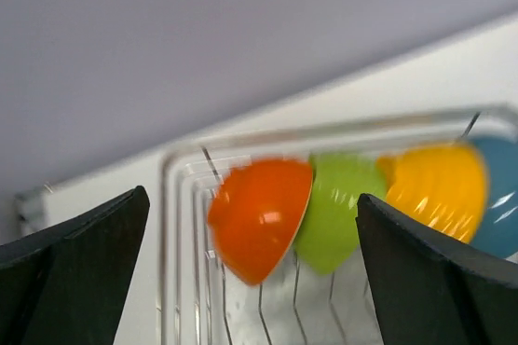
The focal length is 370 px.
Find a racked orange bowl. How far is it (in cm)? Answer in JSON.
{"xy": [258, 208], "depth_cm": 25.9}
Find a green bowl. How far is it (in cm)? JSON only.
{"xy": [326, 241], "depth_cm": 26.5}
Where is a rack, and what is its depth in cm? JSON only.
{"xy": [301, 324], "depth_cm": 34.8}
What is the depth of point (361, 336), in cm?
34.1
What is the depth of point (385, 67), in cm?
44.4
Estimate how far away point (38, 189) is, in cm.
43.9
